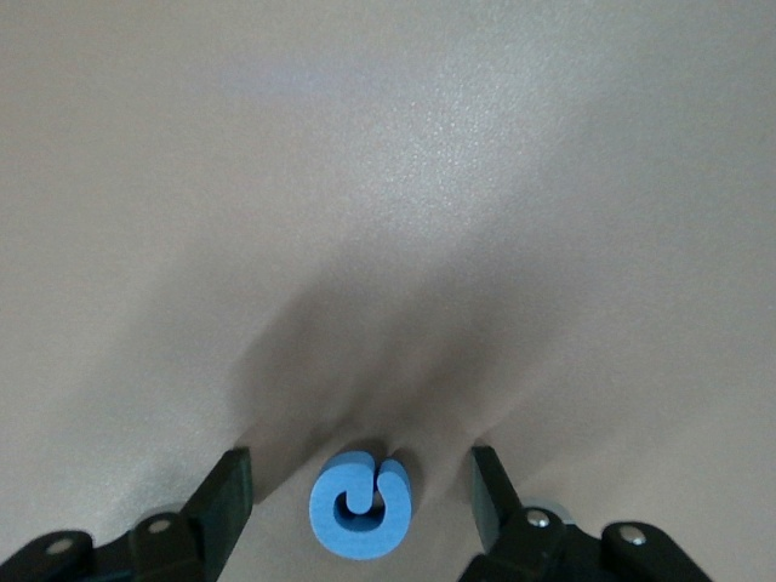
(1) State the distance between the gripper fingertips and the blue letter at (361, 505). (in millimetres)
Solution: The fingertips are 21 millimetres from the blue letter at (361, 505).
